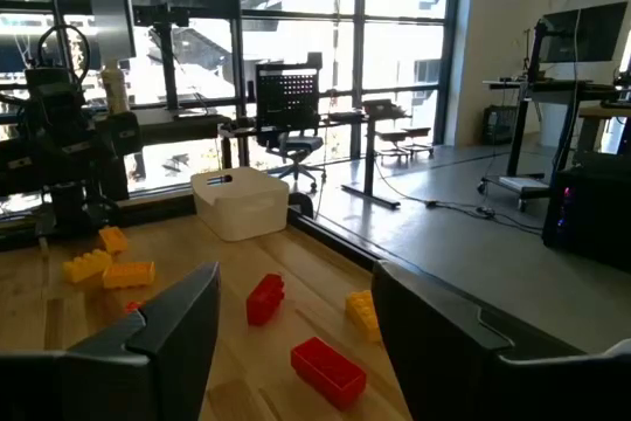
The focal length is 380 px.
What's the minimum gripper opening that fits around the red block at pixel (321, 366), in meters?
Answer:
Approximately 0.037 meters
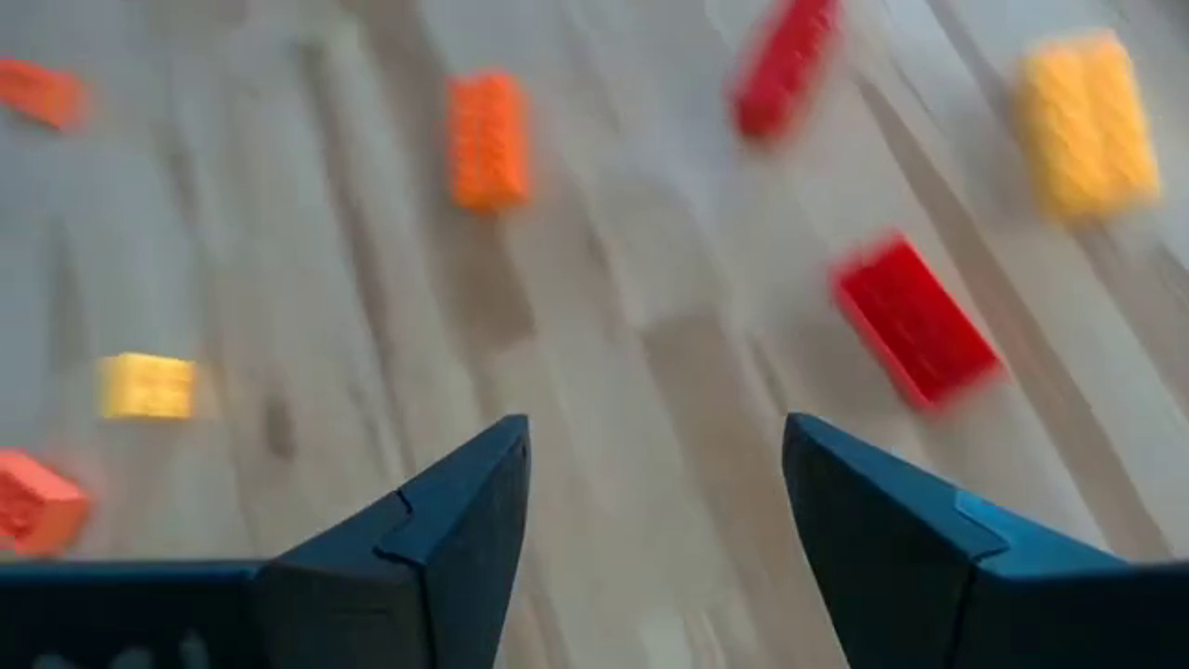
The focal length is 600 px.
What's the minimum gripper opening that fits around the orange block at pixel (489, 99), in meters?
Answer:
Approximately 0.036 meters
